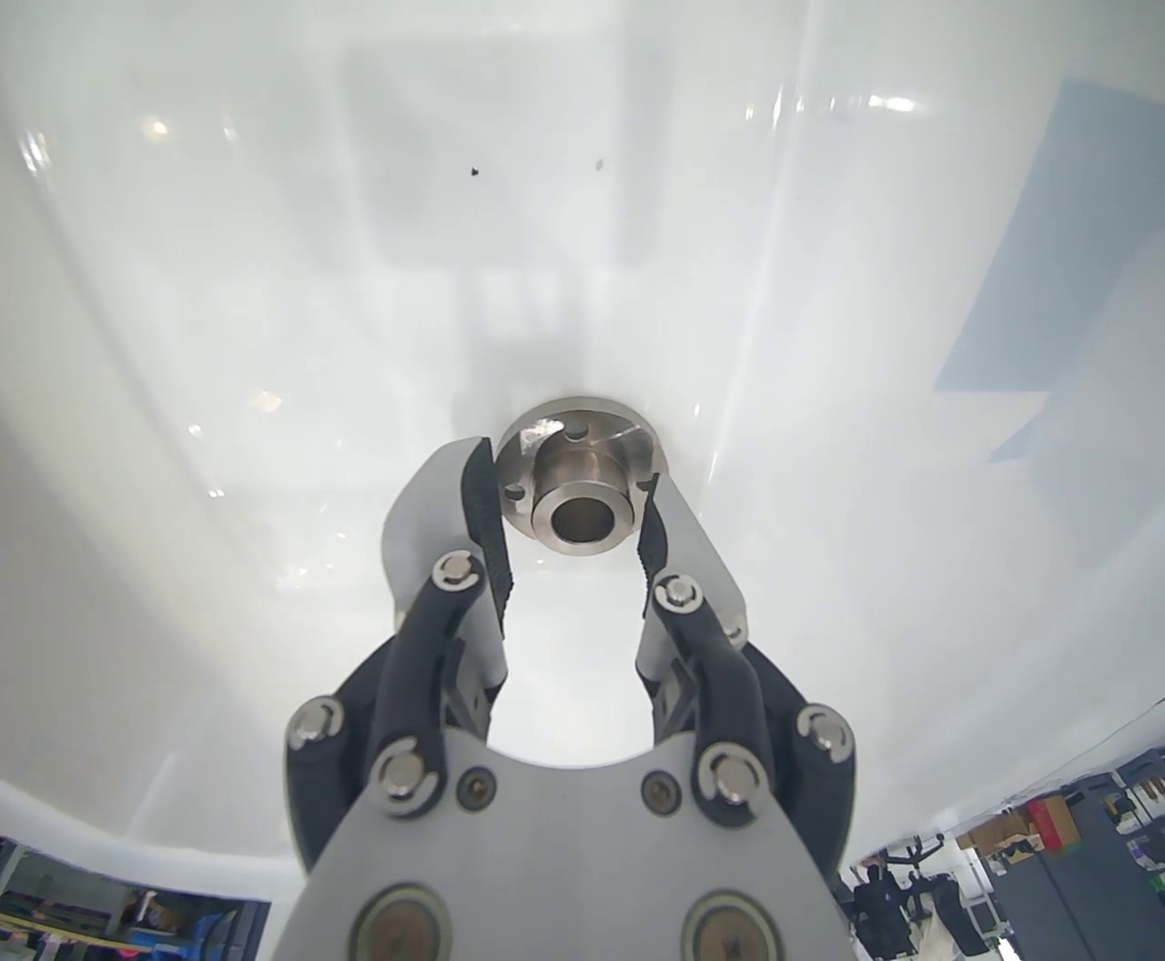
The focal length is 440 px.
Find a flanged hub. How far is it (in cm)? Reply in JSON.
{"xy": [578, 484], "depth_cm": 12.1}
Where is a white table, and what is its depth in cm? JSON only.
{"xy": [271, 271], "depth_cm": 10.3}
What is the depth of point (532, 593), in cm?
18.3
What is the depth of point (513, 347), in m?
0.118
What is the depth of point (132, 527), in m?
0.154
